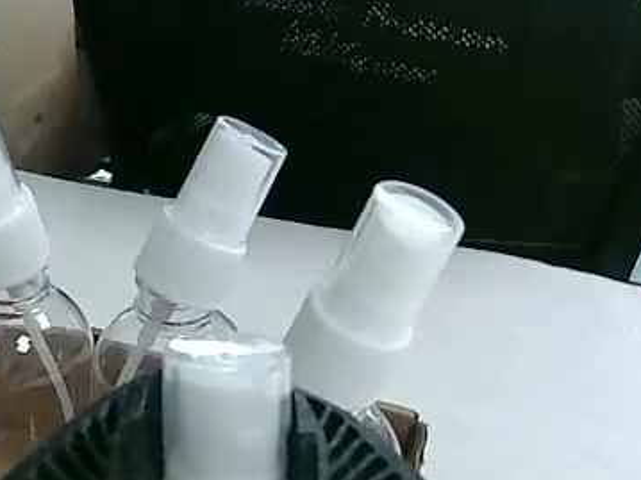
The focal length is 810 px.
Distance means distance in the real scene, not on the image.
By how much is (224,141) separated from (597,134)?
0.452 m

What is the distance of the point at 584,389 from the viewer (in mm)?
343

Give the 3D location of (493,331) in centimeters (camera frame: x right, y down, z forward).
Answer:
(7.6, 4.1, 36.9)

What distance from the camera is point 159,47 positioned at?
59.5cm

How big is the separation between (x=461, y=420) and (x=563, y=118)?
0.329m

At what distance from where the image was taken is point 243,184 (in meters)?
0.195

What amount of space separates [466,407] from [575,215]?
34.0 cm

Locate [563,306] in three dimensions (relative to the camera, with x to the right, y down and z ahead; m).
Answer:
(0.112, 0.031, 0.394)

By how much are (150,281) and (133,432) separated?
8.9cm

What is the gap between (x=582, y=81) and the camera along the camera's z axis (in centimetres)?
56.9

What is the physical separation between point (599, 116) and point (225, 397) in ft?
1.685

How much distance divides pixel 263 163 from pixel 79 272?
0.838 ft

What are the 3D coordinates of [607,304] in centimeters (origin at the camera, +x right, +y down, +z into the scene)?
(13.4, 3.1, 40.0)

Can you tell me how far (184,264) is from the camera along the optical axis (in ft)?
0.650

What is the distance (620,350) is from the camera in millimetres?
370

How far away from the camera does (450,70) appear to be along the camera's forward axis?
57.7 centimetres

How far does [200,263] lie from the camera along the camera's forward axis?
19.8 cm

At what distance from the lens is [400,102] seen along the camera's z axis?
59.4cm
